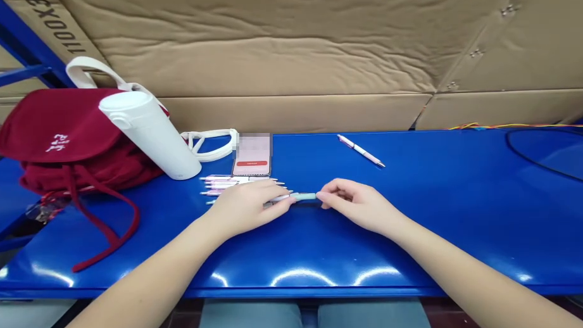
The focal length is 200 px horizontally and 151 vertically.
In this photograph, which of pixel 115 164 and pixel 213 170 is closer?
pixel 115 164

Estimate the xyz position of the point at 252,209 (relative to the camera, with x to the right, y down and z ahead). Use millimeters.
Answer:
(-51, 76, 258)

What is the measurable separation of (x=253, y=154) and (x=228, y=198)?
0.614 feet

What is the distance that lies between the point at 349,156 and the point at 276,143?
169 mm

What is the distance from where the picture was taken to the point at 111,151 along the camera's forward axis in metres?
0.31

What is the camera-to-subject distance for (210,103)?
0.42 m

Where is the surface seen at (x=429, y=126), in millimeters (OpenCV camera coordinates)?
(359, -133, 535)

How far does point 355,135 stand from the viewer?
0.50m

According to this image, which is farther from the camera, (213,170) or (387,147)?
(387,147)

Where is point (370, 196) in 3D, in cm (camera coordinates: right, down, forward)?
(10.3, 5.5, 27.7)

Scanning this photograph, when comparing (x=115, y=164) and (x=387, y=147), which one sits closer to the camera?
(x=115, y=164)

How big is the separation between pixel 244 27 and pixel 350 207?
40.2cm

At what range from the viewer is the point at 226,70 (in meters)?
0.36

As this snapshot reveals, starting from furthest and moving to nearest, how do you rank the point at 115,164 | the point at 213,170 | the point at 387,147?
1. the point at 387,147
2. the point at 213,170
3. the point at 115,164

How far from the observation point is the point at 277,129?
1.591ft

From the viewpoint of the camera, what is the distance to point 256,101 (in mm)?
416

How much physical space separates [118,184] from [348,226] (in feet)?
1.28

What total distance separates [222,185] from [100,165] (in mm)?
197

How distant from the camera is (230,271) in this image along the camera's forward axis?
0.877 ft

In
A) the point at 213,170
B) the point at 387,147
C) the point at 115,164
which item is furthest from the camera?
the point at 387,147

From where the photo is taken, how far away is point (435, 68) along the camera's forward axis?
15.33 inches

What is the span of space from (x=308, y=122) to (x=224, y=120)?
19.9cm

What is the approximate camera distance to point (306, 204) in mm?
356
